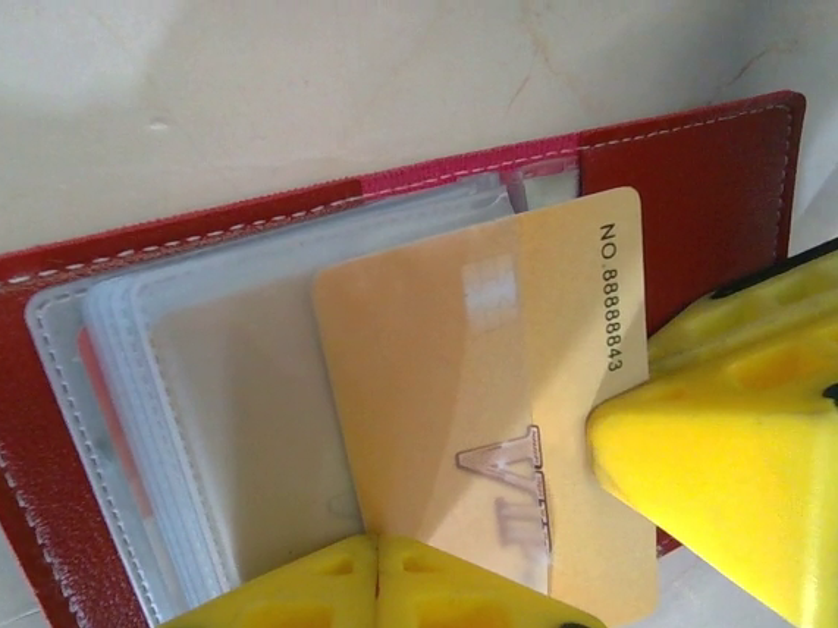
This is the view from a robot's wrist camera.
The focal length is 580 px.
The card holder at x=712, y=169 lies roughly 10.1 centimeters from the fingertips.
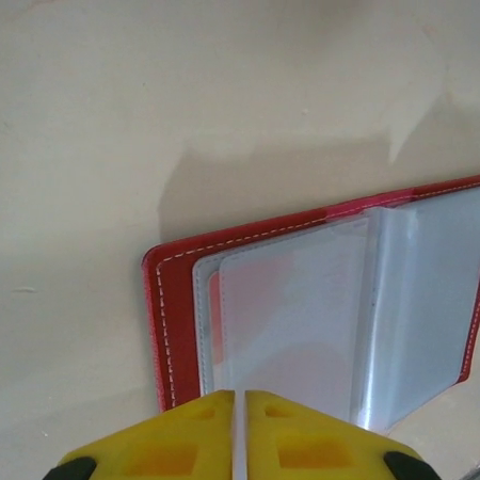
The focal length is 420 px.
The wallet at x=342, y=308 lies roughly 5.7 centimeters from the fingertips.
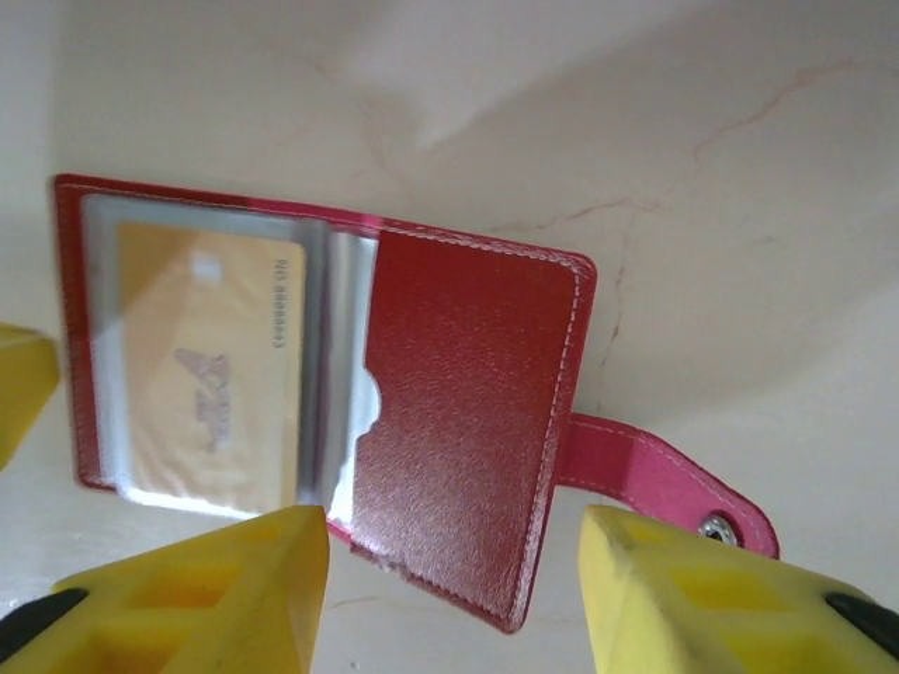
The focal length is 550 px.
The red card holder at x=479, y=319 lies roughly 6.5 centimeters from the fingertips.
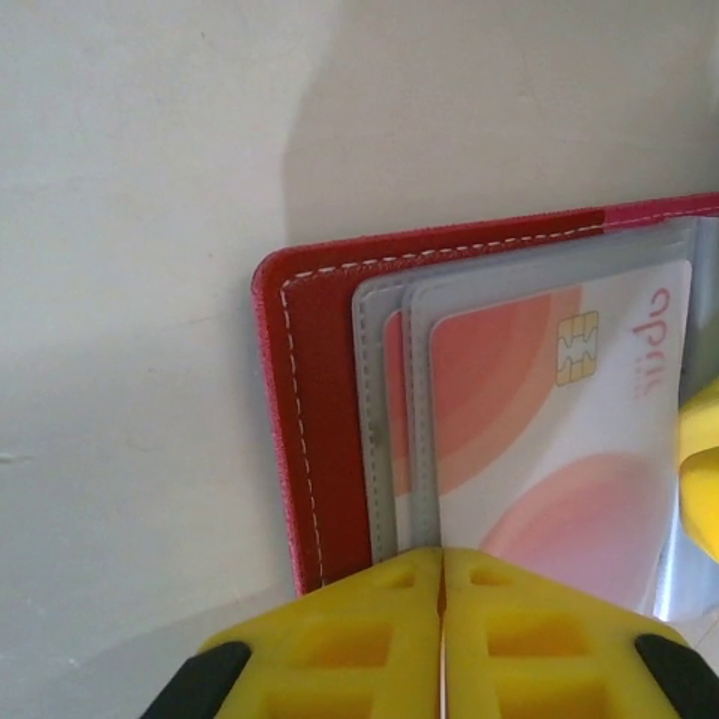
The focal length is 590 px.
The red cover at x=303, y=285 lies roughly 5.2 centimeters from the fingertips.
